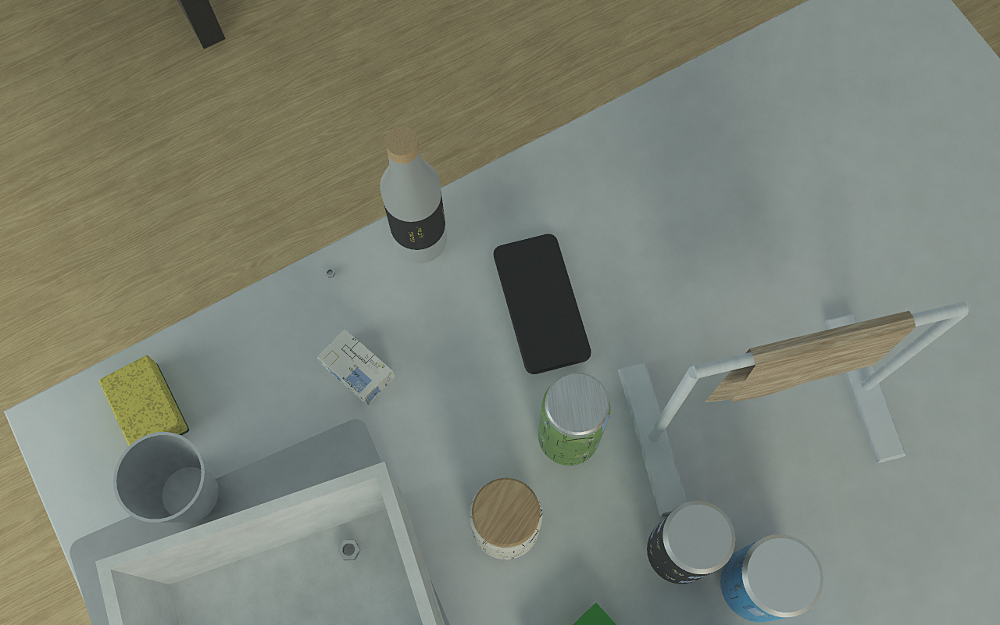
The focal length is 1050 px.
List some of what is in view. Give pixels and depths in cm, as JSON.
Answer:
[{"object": "jar", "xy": [505, 518], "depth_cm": 98.4}, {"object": "sponge", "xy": [142, 401], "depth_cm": 108.9}]

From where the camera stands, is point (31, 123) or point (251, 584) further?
point (31, 123)

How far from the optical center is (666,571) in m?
1.014

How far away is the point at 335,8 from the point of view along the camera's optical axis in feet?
6.770

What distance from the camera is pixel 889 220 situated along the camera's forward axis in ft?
3.898

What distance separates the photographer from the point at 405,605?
41.42 inches

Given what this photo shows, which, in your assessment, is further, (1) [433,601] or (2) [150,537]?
(2) [150,537]

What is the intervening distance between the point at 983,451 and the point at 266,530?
28.97 inches

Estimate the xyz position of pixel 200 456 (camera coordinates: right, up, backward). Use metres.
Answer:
(-0.285, -0.137, -1.002)

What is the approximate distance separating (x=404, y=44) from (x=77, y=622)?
3.876 feet

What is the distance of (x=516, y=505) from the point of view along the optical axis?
98.8 centimetres

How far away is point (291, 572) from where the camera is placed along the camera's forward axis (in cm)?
106.3

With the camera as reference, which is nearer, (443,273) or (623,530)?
(623,530)

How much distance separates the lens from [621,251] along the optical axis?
46.35 inches

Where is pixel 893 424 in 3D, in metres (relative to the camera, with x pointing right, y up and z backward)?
(0.411, -0.117, -1.100)

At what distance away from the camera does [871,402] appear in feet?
3.635

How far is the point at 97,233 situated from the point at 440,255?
993 mm

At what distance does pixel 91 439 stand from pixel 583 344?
0.532m
